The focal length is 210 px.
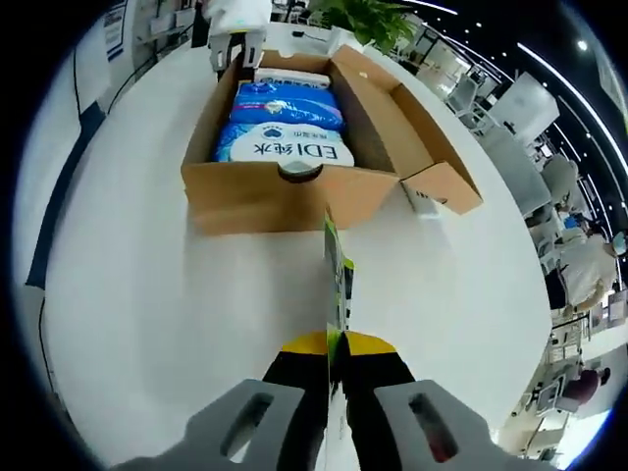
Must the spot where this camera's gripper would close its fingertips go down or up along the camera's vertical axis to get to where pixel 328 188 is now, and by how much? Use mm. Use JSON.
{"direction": "up", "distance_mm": 92}

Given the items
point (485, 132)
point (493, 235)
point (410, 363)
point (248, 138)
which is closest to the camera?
point (248, 138)

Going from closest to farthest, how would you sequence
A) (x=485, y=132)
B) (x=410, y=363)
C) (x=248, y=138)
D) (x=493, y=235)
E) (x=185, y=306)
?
(x=185, y=306) → (x=248, y=138) → (x=410, y=363) → (x=493, y=235) → (x=485, y=132)

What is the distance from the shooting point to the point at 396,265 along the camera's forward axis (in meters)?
0.228

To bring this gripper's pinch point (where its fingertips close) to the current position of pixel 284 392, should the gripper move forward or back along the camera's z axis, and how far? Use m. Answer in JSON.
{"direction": "back", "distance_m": 0.073}

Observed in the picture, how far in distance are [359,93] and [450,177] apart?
15.7cm

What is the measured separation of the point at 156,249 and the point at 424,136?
38.3 cm

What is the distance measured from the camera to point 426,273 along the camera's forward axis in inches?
9.41

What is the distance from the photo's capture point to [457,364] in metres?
0.198

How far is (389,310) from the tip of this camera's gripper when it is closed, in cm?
9.2

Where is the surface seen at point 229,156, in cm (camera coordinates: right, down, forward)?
(-8.5, -7.0, 15.1)

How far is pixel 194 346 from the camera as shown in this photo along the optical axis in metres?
0.126

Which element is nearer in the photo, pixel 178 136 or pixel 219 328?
pixel 219 328

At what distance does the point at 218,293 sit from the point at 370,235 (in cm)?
16.9

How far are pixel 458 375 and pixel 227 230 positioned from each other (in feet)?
1.072

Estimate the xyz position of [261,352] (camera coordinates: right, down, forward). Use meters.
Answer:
(-0.056, 0.093, 0.146)

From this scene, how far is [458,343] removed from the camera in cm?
21.2

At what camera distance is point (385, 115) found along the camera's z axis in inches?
9.52

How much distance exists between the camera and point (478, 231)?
1.074 ft

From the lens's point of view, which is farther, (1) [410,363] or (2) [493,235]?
(2) [493,235]

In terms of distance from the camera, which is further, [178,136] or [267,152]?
[178,136]

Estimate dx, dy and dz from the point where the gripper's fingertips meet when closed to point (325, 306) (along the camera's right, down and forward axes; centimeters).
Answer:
(-1.5, 0.6, 5.4)

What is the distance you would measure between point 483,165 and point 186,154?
2.456ft

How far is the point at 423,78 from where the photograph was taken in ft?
11.029

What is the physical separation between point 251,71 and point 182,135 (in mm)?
140

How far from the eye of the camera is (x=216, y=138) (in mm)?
173

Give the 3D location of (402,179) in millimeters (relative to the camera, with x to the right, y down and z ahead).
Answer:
(58, -48, 154)
